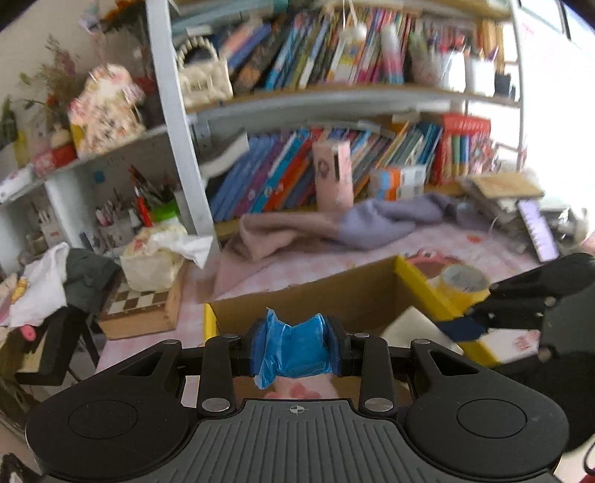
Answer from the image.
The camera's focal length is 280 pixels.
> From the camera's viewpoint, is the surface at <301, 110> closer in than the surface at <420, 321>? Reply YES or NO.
NO.
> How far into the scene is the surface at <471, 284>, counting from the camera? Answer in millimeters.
372 mm.
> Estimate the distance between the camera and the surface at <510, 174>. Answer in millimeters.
556 mm.
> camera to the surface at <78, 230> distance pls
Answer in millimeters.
592 mm.
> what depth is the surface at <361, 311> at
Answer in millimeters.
343 mm.
